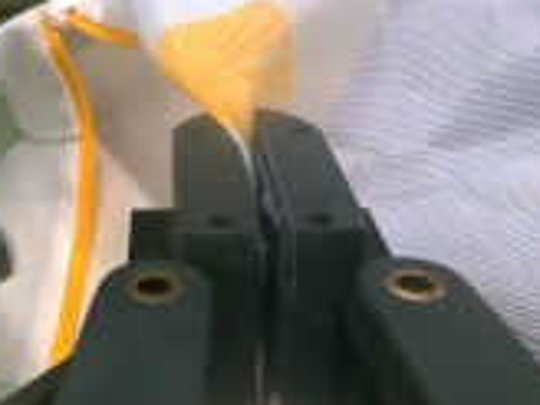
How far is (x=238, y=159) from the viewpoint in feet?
0.320

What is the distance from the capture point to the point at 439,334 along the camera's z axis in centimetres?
6.7

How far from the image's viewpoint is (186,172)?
9.2cm

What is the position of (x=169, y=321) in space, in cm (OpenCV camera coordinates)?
(-0.9, 1.1, 6.7)

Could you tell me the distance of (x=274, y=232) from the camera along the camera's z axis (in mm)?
86

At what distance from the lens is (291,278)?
0.082 metres

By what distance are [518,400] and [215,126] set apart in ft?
0.211

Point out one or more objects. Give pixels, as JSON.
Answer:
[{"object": "white mesh bag", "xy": [538, 64]}, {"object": "orange zipper", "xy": [83, 189]}]

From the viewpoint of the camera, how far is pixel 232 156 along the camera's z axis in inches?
3.83

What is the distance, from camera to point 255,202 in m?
0.090

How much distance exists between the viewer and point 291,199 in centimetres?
8.7

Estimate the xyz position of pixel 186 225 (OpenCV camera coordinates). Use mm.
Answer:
(-10, 2, 81)
